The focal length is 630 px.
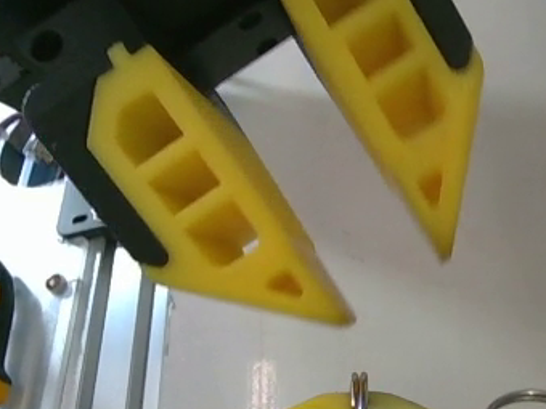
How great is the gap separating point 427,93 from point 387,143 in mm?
13

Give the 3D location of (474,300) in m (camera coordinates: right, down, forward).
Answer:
(0.096, 0.046, 0.293)

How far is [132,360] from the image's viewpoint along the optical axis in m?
0.345

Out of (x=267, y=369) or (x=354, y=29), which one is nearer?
(x=354, y=29)

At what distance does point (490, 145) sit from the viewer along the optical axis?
13.34 inches

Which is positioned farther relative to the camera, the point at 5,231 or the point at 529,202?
the point at 5,231

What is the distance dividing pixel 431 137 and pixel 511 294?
7.96 inches

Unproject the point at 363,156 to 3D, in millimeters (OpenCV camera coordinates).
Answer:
(54, -28, 366)

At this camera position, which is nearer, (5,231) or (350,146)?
(350,146)

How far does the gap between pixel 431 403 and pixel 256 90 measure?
0.243 metres

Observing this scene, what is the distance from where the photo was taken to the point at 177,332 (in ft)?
1.129

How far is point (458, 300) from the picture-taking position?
296 mm

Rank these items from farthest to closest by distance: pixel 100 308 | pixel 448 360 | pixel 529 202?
pixel 100 308
pixel 529 202
pixel 448 360

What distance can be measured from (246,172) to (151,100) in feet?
0.070

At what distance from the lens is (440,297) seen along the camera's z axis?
0.300 metres

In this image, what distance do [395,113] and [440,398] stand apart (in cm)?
19.5

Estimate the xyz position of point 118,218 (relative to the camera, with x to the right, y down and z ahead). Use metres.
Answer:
(-0.027, 0.003, 0.118)

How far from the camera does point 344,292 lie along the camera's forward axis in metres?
0.321

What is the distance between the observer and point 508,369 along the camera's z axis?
26.9 cm

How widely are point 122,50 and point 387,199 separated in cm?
24.6

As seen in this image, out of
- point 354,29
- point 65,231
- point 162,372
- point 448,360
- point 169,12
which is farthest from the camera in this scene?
point 65,231

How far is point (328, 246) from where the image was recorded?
0.340 m

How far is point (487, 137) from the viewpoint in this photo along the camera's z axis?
1.124 feet
